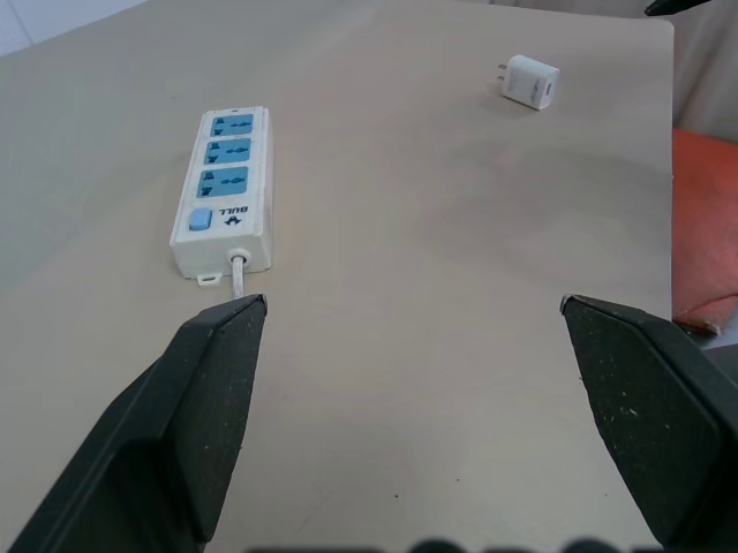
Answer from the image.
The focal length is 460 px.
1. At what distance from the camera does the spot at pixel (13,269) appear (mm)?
315
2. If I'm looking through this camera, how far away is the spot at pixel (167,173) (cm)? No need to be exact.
39
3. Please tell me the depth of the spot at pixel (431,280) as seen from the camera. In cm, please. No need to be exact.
29
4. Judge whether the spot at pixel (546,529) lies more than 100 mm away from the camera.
Yep
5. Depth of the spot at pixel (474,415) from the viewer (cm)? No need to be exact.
23
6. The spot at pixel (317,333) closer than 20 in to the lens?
Yep
